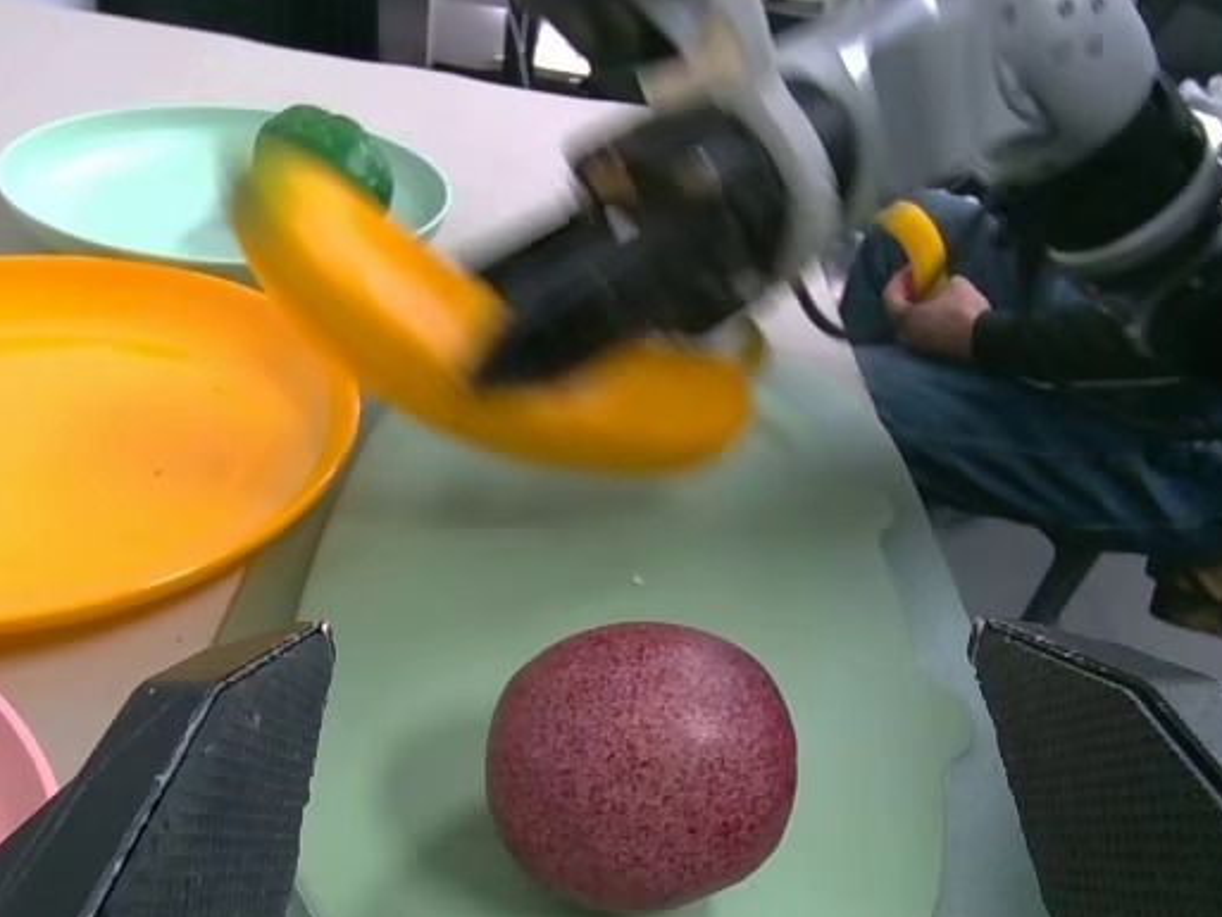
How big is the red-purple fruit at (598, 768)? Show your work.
Actual size ≈ 5.9 cm
Endpoints: (487, 768), (796, 768)
Size in the image = 796 - 487 = 309 px
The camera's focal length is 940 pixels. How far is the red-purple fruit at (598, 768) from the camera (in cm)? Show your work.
Depth = focal length × actual size / size in the image = 940 × 5.9 / 309 = 17.9 cm
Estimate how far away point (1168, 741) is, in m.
0.069
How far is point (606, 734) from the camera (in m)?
0.169
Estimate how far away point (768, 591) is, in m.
0.284
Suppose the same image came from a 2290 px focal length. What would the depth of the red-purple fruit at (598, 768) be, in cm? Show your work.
Depth = focal length × actual size / size in the image = 2290 × 5.9 / 309 = 43.7 cm
